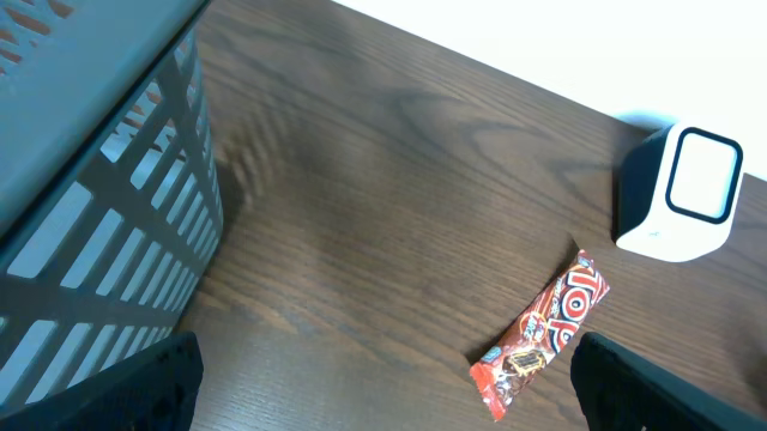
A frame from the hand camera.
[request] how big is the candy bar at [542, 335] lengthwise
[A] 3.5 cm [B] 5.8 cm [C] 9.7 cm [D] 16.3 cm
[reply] D
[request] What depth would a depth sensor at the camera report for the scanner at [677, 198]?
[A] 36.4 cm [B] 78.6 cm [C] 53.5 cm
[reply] A
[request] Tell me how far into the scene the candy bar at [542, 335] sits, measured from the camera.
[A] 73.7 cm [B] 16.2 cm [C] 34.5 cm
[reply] C
